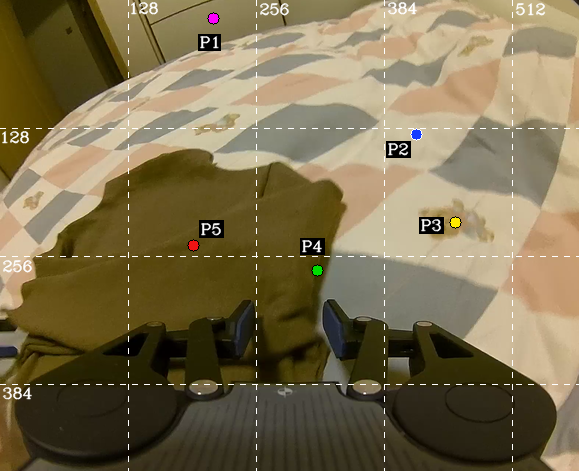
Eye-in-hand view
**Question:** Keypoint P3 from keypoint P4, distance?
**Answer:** Close to 122 millimetres.

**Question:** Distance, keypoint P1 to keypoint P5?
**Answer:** Roughly 1845 millimetres.

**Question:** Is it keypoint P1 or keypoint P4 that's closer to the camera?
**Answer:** Keypoint P4 is nearer.

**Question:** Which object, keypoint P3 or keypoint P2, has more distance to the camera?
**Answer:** Keypoint P2 is deeper.

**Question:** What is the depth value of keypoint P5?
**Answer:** That's 225 millimetres.

